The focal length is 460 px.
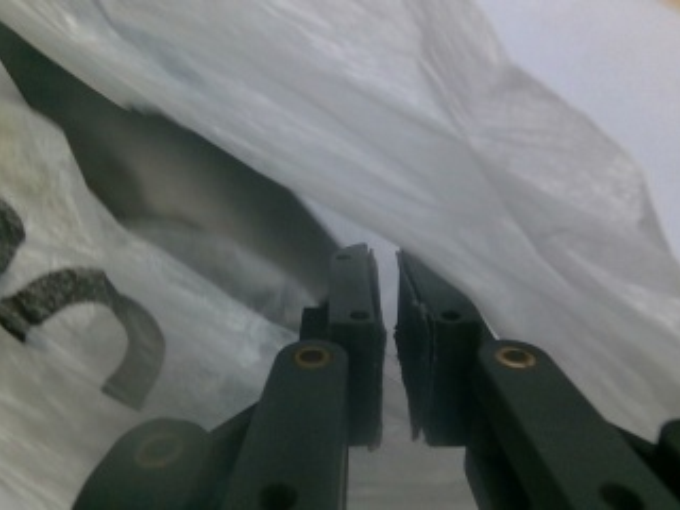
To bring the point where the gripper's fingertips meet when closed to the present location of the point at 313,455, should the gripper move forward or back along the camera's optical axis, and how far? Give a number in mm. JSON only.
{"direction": "back", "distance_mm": 61}

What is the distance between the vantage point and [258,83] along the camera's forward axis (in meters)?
0.200

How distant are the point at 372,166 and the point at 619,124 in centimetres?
13.1

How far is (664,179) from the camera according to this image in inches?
8.28

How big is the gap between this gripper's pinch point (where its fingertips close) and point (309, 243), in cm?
5.8

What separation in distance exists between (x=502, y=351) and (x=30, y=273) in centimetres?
14.2

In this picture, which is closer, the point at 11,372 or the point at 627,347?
the point at 11,372

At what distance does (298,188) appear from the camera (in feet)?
0.594

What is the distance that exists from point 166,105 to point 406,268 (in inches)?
5.39

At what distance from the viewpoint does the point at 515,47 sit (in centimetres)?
24.3

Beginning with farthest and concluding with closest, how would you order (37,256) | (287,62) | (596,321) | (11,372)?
1. (287,62)
2. (596,321)
3. (37,256)
4. (11,372)

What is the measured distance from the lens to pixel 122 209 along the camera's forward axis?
166 mm

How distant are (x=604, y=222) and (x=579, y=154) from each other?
37mm

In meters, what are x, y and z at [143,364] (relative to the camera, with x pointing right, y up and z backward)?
(-0.056, -0.031, -0.131)

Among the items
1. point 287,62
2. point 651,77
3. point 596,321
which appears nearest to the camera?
point 596,321

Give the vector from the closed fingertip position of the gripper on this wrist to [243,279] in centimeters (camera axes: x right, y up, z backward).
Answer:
(-4.2, -0.2, -4.1)

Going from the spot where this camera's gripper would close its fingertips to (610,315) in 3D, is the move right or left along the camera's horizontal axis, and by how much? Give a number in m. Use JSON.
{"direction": "right", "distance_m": 0.093}

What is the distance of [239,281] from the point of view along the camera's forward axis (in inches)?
6.02

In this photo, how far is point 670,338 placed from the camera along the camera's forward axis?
0.173 m

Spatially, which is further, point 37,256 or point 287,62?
point 287,62

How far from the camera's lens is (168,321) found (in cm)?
14.0

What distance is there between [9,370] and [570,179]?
0.214m

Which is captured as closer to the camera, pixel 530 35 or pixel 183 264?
pixel 183 264

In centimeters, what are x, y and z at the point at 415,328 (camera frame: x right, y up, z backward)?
(1.4, -1.3, -8.4)

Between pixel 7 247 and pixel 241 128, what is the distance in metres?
0.091

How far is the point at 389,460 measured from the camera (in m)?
0.129

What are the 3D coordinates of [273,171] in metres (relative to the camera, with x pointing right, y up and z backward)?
(-0.026, 0.033, -0.182)
